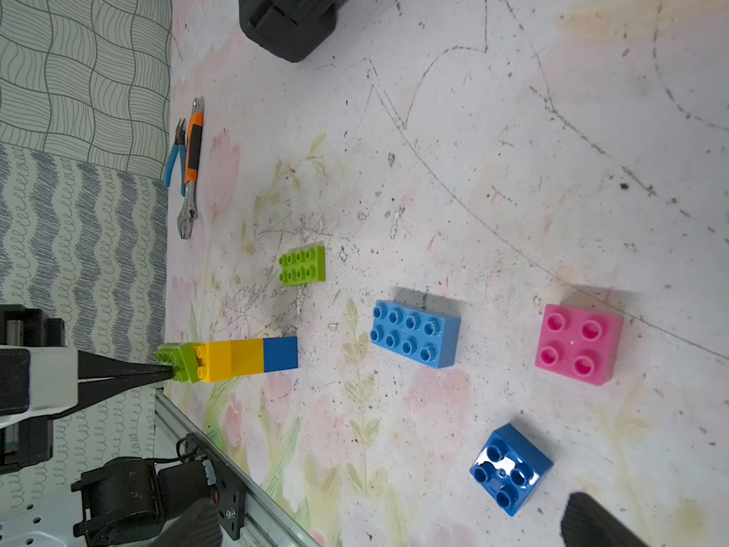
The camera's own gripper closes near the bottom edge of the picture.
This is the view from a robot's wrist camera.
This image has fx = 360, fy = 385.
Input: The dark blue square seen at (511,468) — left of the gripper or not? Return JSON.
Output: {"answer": false}
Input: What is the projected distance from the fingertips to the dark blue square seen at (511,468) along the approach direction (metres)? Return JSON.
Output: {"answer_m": 0.080}
